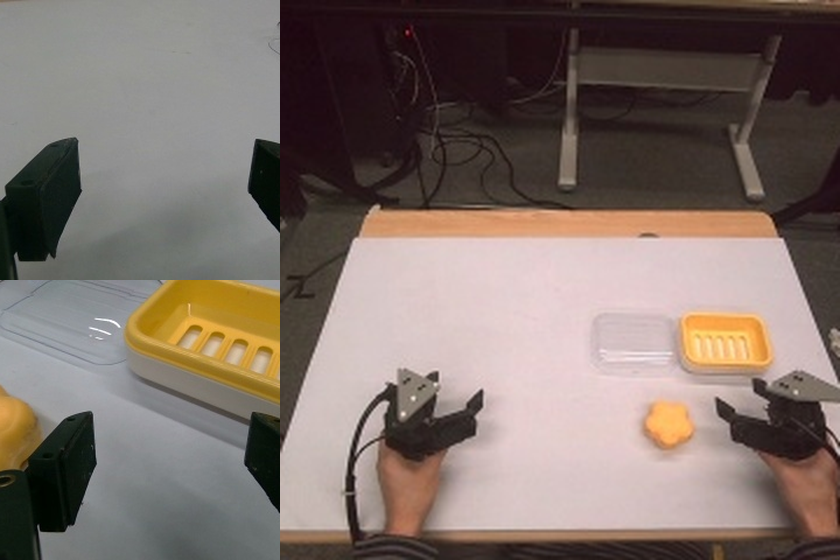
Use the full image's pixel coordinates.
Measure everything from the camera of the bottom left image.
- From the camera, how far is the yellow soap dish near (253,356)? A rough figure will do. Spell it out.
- one hundred seventy-two millimetres
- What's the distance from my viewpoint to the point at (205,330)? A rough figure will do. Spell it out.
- one hundred eighty-seven millimetres
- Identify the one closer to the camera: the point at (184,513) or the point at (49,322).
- the point at (184,513)
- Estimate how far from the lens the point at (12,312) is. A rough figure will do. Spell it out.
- two hundred twenty-seven millimetres
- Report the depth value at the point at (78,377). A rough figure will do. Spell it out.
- one hundred seventy-seven millimetres
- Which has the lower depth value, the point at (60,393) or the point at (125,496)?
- the point at (125,496)
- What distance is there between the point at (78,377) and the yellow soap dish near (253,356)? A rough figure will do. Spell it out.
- one hundred twenty-two millimetres
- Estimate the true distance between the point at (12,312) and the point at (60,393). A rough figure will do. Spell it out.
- one hundred fifteen millimetres
